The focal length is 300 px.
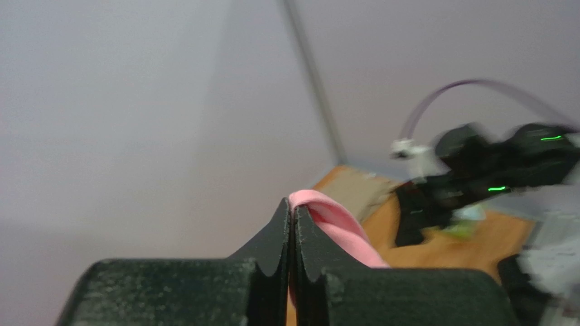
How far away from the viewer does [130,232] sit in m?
0.82

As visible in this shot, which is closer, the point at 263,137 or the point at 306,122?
the point at 263,137

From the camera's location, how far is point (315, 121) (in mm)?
1123

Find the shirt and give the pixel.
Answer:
(340, 227)

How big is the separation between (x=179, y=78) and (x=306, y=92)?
17.60 inches

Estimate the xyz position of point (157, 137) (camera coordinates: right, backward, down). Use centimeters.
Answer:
(-36.8, -79.2, -7.6)

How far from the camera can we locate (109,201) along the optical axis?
2.500ft

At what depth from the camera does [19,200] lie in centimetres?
64.9

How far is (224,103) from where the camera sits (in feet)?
2.89

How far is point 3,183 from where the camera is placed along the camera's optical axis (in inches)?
24.58

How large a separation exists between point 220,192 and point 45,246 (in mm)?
455

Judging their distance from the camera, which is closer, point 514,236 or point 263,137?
point 514,236

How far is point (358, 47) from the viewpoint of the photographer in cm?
83.8

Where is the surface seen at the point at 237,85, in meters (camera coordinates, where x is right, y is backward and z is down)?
(-0.172, -0.889, -0.244)

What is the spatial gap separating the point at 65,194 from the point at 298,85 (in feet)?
2.43

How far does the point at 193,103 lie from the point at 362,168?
66.6 cm

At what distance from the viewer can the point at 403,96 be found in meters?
0.83
